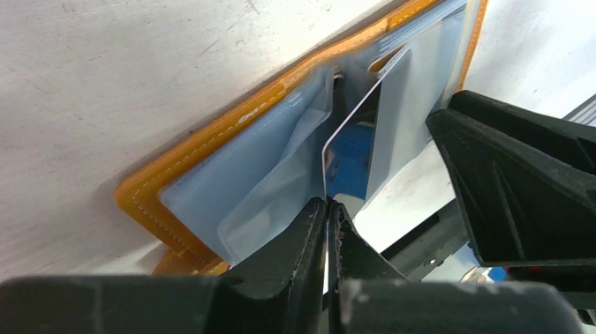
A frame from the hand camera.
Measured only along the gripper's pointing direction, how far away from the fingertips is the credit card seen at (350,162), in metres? The fingertips would come level with the credit card seen at (350,162) after a forward move of 0.019 m.
